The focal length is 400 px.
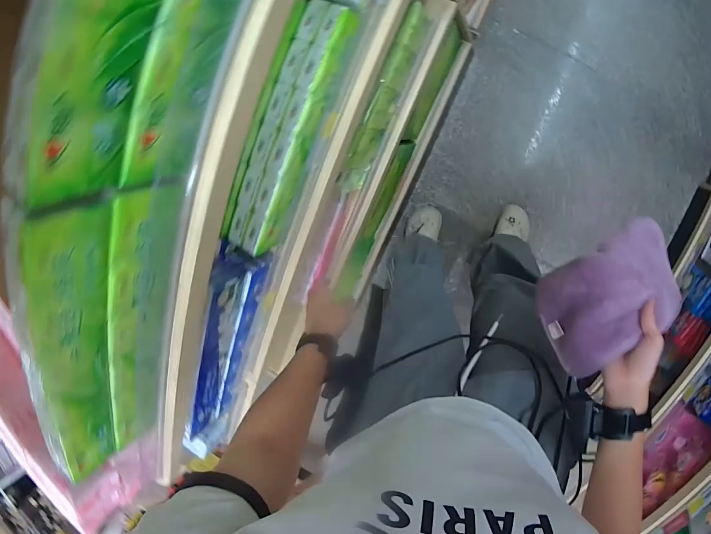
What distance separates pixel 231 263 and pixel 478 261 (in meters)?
0.815

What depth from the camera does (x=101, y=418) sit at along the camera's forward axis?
12.50 inches

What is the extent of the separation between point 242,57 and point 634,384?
481 millimetres

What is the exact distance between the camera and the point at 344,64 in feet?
1.412

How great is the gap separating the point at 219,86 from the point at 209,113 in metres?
0.021

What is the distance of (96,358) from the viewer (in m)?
0.277

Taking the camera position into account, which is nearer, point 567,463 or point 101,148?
point 101,148

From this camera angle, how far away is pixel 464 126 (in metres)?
1.126

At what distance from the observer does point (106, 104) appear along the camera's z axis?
0.589 ft

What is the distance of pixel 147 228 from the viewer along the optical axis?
0.270 meters

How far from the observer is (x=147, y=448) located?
421 millimetres

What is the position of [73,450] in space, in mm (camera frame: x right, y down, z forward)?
(-276, 179, 283)

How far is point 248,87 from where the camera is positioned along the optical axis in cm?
26.6

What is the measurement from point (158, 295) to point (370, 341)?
0.401 meters

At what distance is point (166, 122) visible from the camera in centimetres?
23.1

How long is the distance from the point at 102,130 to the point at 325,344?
0.418 meters

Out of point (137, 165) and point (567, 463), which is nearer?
point (137, 165)

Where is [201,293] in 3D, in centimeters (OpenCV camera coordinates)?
(-14.7, 2.6, 35.7)

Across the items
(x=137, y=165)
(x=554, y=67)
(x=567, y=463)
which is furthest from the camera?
(x=554, y=67)

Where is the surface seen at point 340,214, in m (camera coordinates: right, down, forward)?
(-0.029, -0.099, 0.748)

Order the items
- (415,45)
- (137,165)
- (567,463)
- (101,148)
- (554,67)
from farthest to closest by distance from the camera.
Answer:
1. (554,67)
2. (415,45)
3. (567,463)
4. (137,165)
5. (101,148)

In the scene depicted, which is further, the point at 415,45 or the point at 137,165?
the point at 415,45

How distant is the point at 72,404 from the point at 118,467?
6.66 inches
